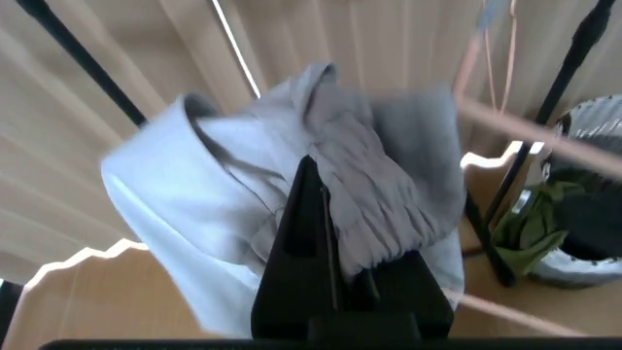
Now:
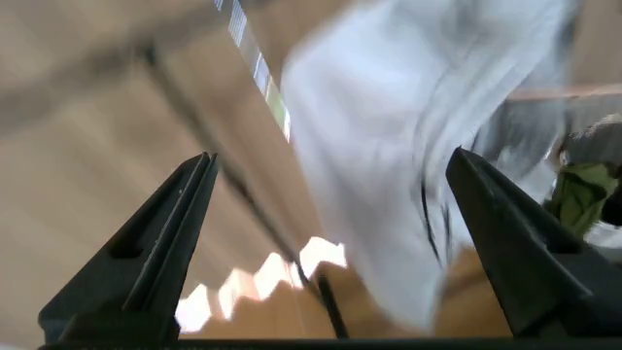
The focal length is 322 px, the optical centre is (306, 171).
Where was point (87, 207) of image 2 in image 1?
[16, 127]
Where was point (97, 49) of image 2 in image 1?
out of view
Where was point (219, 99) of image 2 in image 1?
[168, 29]
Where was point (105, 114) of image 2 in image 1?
[19, 23]
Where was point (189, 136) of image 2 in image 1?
[130, 68]
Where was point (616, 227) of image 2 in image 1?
[573, 258]
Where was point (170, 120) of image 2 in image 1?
[106, 45]
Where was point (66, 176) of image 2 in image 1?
out of view
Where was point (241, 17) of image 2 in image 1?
out of view
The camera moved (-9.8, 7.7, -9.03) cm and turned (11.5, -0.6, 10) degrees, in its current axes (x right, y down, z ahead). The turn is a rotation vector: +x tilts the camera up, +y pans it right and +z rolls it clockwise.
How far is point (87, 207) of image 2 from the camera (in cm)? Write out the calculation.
Match in image 1: (16, 127)
Lens distortion: small
Without the rotation = (16, 127) rotated by (-11.5, 0.6, -10) degrees = (22, 242)
Disparity in x = 22 − 87 = -65 px
Pixels from centre = 22 − 306 = -284 px
Depth = (focal length × move right − pixels from centre × move ahead) ÷ disparity = (322 × (-9.8) − (-284) × (-9.03)) ÷ (-65) = (-3155.6 − 2564.52) ÷ (-65) = -5720.12 ÷ (-65) = 88.0 cm
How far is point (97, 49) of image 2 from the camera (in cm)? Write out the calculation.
Match in image 1: out of view, so can't triangulate
Depth by eye ≈ 64.2 cm
